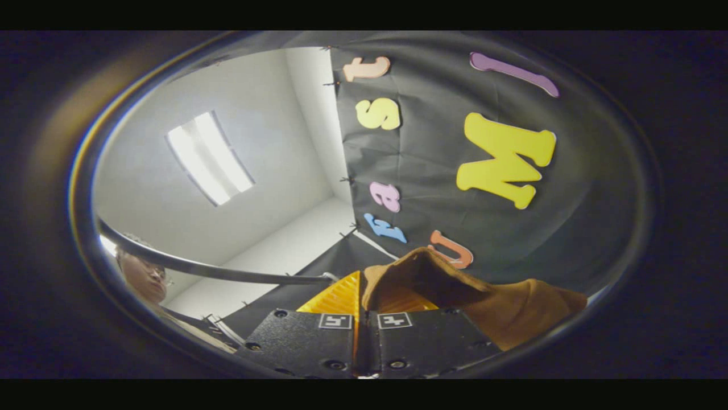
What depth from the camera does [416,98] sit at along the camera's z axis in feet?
1.26

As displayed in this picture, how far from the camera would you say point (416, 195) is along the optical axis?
738 mm

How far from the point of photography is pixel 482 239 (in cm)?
59.6

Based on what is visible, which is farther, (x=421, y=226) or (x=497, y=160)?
(x=421, y=226)

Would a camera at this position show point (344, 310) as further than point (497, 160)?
No

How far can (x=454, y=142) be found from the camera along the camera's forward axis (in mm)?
424

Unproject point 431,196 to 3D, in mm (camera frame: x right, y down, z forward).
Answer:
(280, -104, 678)

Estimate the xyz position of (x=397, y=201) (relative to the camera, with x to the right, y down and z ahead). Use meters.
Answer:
(0.166, -0.098, 0.845)

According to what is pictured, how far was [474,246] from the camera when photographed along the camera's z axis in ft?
2.13

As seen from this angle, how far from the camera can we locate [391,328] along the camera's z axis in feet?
0.20

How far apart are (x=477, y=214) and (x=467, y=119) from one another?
0.40m

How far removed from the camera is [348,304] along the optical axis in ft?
0.31

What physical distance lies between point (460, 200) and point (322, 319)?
65.7 centimetres

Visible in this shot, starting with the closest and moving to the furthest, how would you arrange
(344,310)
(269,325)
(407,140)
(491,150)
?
1. (269,325)
2. (344,310)
3. (491,150)
4. (407,140)

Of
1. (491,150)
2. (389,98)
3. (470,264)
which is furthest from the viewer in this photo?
(470,264)

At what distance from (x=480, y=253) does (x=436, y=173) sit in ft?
1.52

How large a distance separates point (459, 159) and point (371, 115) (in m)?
0.40

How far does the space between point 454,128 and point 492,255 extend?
61.1 centimetres

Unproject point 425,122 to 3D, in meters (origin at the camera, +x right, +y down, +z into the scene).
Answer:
(0.199, -0.354, 0.444)

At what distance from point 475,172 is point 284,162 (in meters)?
1.59

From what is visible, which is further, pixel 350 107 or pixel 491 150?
pixel 350 107

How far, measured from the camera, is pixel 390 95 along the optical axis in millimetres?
437

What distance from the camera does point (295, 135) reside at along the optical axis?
1352 millimetres
